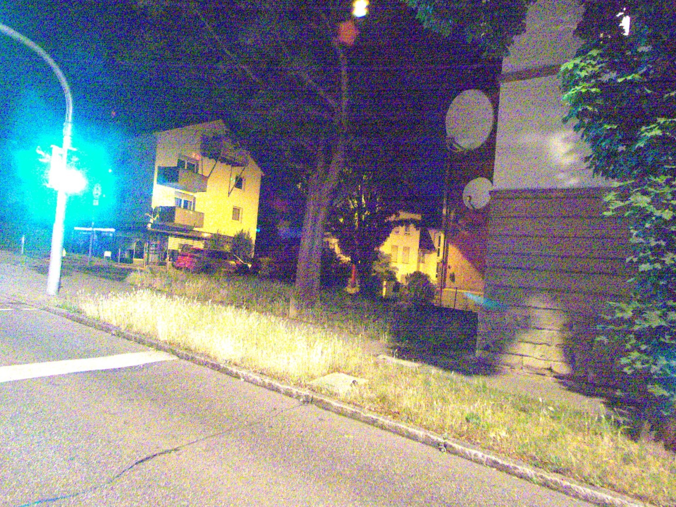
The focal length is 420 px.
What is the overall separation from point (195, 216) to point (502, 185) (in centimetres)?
2724

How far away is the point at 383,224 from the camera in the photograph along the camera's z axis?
74.9ft

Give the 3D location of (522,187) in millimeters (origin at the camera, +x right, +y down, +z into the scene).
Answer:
(3167, -1082, 7177)

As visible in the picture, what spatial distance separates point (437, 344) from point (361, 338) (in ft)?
4.90

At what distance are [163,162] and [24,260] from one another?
14346 mm

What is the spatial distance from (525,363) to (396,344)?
7.66ft

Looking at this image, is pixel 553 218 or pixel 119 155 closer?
pixel 553 218

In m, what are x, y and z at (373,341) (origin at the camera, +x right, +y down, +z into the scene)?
(0.70, 1.68, 8.17)

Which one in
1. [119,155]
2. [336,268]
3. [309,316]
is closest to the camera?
[309,316]

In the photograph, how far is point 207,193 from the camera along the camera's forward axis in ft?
110

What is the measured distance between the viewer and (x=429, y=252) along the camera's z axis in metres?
44.1

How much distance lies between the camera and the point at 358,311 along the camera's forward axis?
11.3 m

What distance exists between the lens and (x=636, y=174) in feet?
13.2

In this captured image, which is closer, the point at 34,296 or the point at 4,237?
the point at 34,296

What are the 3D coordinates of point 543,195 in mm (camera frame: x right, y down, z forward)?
(3415, -916, 6949)

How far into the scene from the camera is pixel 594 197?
21.6 ft

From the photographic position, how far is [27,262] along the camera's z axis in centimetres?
1654

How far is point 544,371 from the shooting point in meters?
6.70

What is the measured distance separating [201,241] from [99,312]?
87.7 feet

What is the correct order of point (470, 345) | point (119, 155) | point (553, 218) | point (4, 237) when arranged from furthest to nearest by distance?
point (119, 155) → point (4, 237) → point (470, 345) → point (553, 218)

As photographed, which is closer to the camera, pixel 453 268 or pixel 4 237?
pixel 453 268

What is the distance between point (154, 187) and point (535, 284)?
28.1 metres

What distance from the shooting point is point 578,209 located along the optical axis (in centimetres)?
668
